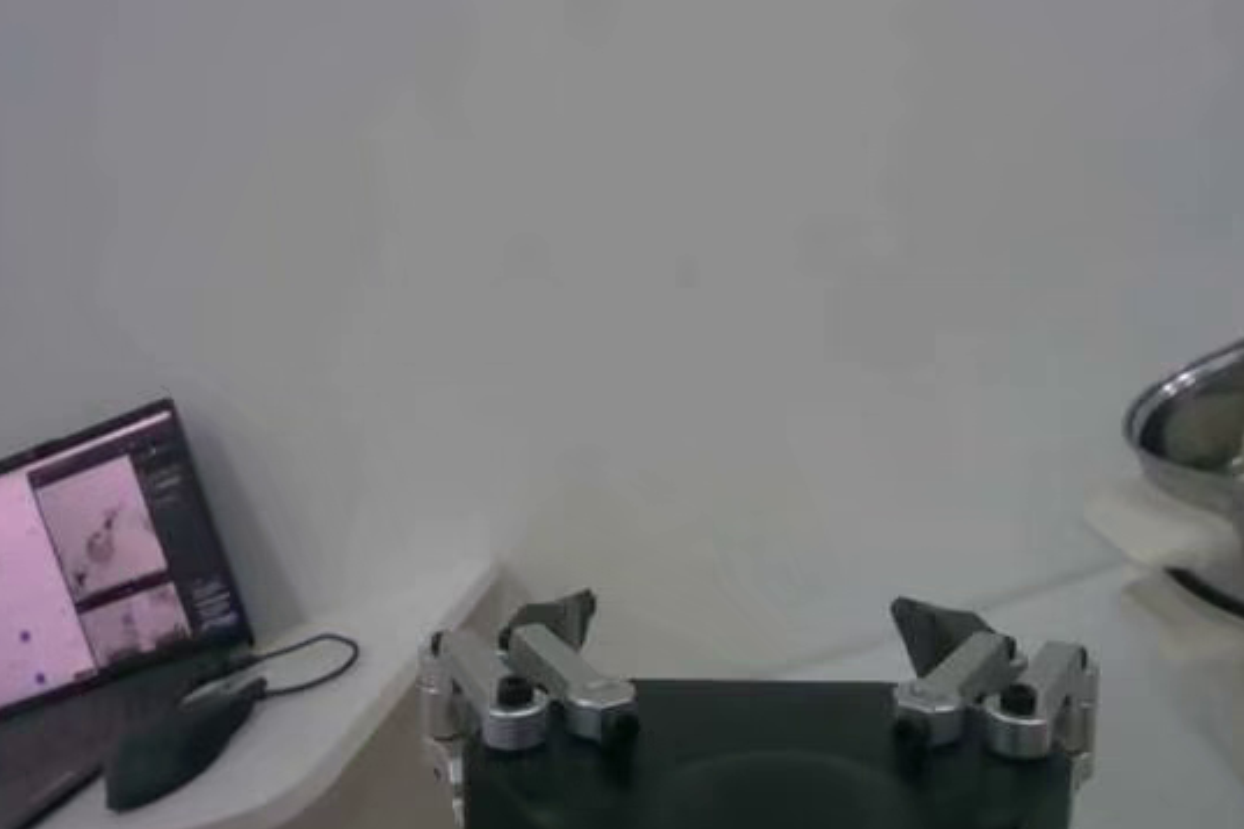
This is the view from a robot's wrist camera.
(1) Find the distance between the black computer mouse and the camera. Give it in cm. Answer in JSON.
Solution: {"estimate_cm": 47.9}
